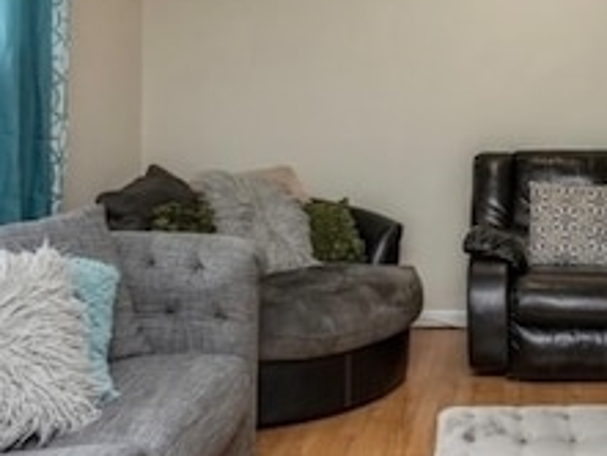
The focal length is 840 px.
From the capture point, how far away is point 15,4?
11.4 ft

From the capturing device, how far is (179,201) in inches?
151

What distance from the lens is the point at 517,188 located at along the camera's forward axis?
14.2 feet

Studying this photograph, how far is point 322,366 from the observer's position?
3.49 m

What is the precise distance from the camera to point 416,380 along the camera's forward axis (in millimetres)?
3971

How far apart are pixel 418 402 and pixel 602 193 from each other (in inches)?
56.2

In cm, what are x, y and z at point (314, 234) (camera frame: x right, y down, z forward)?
(8, 3, 419)

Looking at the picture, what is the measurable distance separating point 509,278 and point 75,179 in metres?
2.10

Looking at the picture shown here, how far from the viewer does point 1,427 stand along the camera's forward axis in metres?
2.14

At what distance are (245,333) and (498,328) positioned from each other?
1444 mm

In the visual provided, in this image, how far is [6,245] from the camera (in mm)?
2587

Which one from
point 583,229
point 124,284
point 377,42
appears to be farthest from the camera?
point 377,42

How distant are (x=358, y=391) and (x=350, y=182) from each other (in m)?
1.60

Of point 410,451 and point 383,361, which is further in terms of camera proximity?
point 383,361

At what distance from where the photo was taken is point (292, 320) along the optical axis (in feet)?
11.3

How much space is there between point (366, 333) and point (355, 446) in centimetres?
49

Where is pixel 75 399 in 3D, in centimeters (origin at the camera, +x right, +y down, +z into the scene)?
(-51, 40, 227)

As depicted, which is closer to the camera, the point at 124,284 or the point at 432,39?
the point at 124,284

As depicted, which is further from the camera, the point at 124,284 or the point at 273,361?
the point at 273,361

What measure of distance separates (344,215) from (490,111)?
1.12m

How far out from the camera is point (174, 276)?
113 inches

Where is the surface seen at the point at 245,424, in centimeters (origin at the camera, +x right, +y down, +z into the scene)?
(-15, 60, 283)

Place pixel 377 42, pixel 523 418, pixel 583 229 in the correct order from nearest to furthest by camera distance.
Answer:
pixel 523 418
pixel 583 229
pixel 377 42
